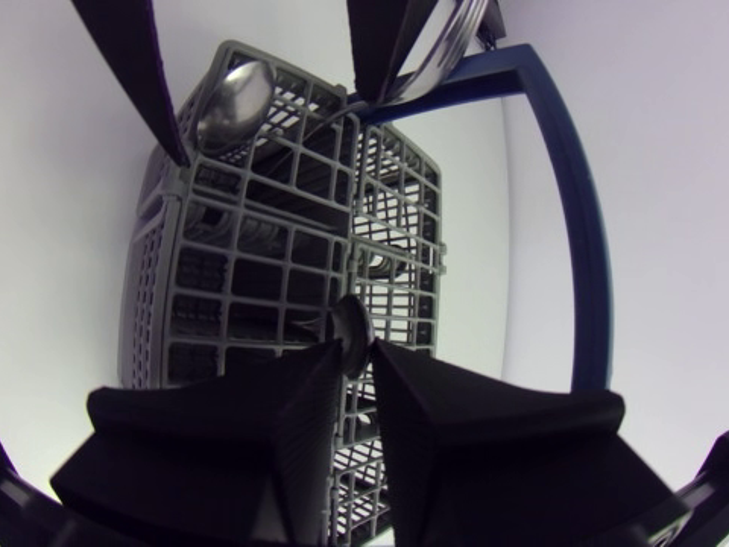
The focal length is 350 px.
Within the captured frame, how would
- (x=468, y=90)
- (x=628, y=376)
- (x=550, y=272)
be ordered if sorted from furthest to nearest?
1. (x=550, y=272)
2. (x=628, y=376)
3. (x=468, y=90)

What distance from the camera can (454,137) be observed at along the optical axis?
0.485m

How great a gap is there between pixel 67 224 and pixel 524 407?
0.223 metres

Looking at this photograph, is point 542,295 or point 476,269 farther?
point 542,295

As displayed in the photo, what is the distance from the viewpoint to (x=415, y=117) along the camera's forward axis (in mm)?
406

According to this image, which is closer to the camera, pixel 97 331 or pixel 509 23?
pixel 97 331

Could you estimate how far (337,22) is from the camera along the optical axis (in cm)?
30.9

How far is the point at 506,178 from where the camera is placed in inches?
25.50

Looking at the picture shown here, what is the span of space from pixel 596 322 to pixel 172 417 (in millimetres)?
87

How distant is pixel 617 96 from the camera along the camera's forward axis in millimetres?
508

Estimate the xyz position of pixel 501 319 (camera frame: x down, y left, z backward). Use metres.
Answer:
(0.085, -0.245, -0.581)

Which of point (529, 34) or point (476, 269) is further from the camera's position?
point (529, 34)

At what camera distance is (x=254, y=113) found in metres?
0.098

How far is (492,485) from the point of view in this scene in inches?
1.43

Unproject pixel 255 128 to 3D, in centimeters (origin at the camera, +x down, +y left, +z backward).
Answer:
(-4.7, 3.5, -10.2)

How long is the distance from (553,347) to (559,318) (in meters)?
0.053

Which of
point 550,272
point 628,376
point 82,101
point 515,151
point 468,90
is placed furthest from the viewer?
point 515,151

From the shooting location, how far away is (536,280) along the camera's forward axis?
593 millimetres

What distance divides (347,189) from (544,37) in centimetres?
88.5

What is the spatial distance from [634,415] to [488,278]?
36.5 cm

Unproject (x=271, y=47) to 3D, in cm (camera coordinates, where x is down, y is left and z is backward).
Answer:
(-19.6, 8.2, -24.7)

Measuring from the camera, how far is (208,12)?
0.657ft
